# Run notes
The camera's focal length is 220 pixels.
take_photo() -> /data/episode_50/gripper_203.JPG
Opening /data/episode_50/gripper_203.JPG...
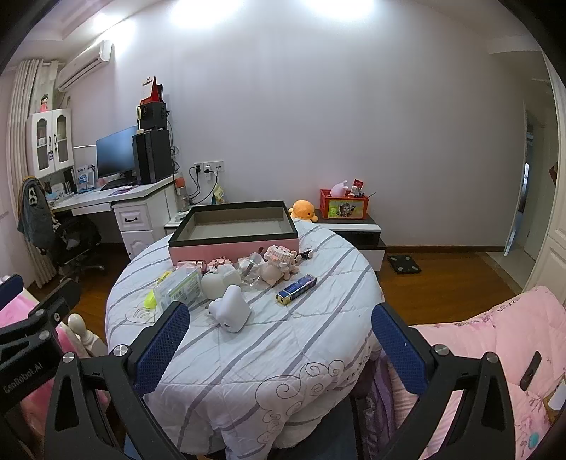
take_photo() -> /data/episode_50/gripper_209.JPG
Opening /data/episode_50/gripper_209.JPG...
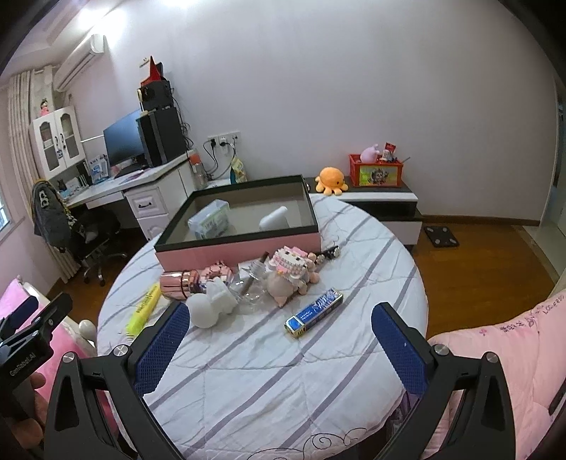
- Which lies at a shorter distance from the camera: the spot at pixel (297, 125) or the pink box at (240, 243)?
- The pink box at (240, 243).
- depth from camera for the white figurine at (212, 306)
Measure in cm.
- About 25.2 cm.
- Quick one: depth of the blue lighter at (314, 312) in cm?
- About 24.6 cm.
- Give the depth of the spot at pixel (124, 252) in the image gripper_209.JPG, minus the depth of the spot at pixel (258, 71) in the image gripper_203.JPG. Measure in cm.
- 43.2 cm.
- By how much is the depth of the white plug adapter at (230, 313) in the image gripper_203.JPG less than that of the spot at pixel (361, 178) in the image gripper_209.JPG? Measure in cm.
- 94.8 cm.
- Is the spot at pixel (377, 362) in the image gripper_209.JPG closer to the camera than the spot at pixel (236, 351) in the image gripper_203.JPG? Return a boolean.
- True
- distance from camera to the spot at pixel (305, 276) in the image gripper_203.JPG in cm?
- About 39.2 cm.
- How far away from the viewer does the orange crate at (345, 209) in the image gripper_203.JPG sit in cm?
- About 145.8 cm.
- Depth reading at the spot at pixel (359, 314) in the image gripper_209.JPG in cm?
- About 24.7 cm.
